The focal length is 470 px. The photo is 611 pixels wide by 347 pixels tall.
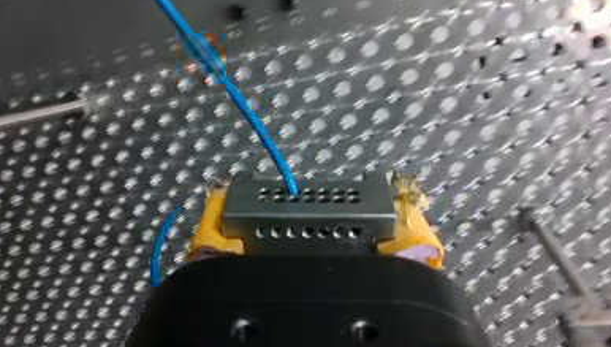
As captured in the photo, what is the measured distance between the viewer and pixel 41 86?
32.9 cm

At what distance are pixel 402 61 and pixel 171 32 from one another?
144 mm

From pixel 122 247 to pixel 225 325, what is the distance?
31.1cm

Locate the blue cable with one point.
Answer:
(242, 108)

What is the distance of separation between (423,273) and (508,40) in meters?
0.223

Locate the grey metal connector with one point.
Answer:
(306, 203)

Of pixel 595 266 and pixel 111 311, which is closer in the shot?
pixel 595 266

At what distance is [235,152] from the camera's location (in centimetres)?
31.6

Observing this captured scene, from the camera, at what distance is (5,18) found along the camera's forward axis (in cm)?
31.9

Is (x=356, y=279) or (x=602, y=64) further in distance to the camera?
(x=602, y=64)

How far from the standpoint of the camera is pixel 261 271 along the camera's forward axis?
0.083 metres

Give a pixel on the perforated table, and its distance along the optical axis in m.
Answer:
(486, 102), 0.276 m

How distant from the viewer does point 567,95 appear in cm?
26.6

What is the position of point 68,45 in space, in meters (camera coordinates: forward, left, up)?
(0.316, 0.156, 0.085)

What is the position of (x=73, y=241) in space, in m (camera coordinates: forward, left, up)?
(0.363, 0.177, -0.052)

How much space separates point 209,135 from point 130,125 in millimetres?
57

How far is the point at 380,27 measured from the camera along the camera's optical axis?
0.903 feet

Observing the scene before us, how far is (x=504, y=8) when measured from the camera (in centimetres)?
26.0

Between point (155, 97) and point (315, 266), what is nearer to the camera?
point (315, 266)

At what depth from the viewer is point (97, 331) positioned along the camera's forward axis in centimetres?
38.5
